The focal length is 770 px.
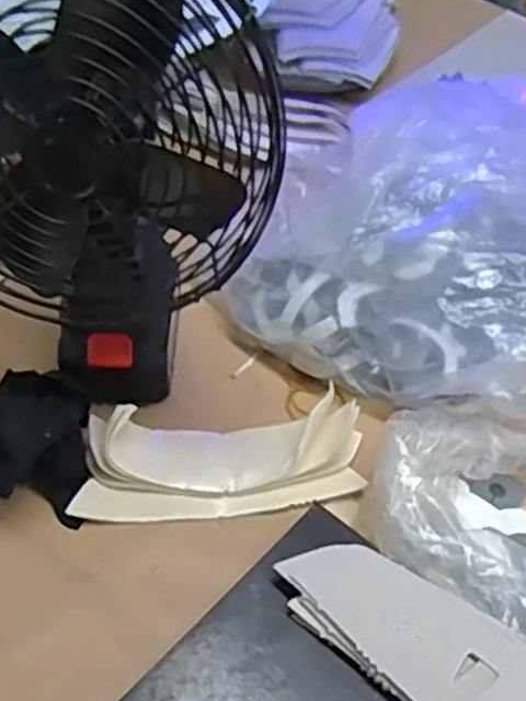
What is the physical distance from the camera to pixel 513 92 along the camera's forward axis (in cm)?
65.8

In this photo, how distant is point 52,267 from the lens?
42.0 cm

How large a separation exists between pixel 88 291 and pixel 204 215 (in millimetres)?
87

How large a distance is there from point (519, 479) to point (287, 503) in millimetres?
157

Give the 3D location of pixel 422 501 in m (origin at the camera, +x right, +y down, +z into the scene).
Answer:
(0.093, 0.090, 0.451)

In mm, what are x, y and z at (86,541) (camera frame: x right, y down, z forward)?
(-112, 122, 471)

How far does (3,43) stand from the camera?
1.187 feet

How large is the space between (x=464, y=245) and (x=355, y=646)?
0.249 m

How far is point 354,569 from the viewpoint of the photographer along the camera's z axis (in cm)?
41.9

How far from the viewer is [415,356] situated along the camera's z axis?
0.575 metres

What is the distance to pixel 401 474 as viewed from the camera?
0.459 m

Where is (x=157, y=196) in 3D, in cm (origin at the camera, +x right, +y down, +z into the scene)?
(-6.5, -8.9, 47.8)

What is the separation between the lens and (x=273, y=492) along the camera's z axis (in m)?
0.498

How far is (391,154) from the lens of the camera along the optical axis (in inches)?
21.14

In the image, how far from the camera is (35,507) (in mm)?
489

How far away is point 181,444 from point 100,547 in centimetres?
8.6
